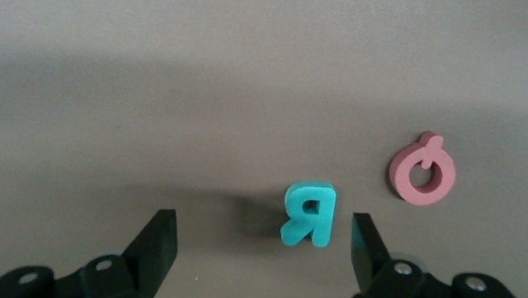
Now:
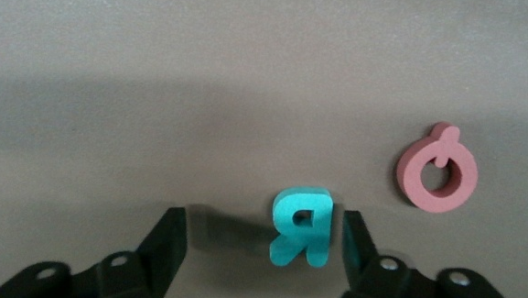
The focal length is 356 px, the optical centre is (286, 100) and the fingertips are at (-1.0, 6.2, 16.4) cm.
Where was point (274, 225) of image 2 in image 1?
[286, 212]
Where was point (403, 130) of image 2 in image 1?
[395, 135]
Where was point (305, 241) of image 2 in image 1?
[311, 226]
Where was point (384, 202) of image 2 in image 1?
[378, 195]
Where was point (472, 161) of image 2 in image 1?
[451, 164]
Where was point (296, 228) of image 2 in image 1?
[305, 215]
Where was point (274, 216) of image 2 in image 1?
[286, 205]
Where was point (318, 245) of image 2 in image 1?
[323, 229]
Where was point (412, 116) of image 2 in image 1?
[404, 125]
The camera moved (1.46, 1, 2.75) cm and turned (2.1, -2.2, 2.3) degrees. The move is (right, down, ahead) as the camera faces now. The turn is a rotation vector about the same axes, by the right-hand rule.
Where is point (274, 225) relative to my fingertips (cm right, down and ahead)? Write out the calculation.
Match in image 1: (286, 212)
Lens distortion: small
Corrected for the turn = (286, 212) rotated by (-2.1, 2.2, -2.3) degrees = (305, 226)
Parallax in x = 305 - 274 = 31 px
Pixels from centre = 305 - 286 = 19 px
Depth = (focal length · move right - pixels from centre · move ahead) / parallax = (356 · 1.46 - 19 · 2.75) / 31 = (519.76 - 52.25) / 31 = 467.51 / 31 = 15.1 cm
Right of the camera = (x - centre x) · depth / focal length = (274 - 286) · 15.1 / 356 = -0.5 cm
Down from the camera = (y - centre y) · depth / focal length = (225 - 100) · 15.1 / 356 = 5.3 cm
Offset = (right, down, depth) - fingertips = (-0.5, 5.3, 15.1) - (-1.0, 6.2, 16.4) = (0.5, -0.9, -1.3) cm
Would the fingertips close on that exact spot? yes
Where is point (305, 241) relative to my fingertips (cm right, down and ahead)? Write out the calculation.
Match in image 1: (311, 226)
Lens distortion: small
Corrected for the turn = (311, 226) rotated by (-2.1, 2.2, -2.3) degrees = (331, 240)
Parallax in x = 331 - 305 = 26 px
Pixels from centre = 331 - 286 = 45 px
Depth = (focal length · move right - pixels from centre · move ahead) / parallax = (356 · 1.46 - 45 · 2.75) / 26 = (519.76 - 123.75) / 26 = 396.01 / 26 = 15.2 cm
Right of the camera = (x - centre x) · depth / focal length = (305 - 286) · 15.2 / 356 = 0.8 cm
Down from the camera = (y - centre y) · depth / focal length = (241 - 100) · 15.2 / 356 = 6.0 cm
Offset = (right, down, depth) - fingertips = (0.8, 6.0, 15.2) - (-1.0, 6.2, 16.4) = (1.8, -0.2, -1.2) cm
Would the fingertips close on that exact spot? yes
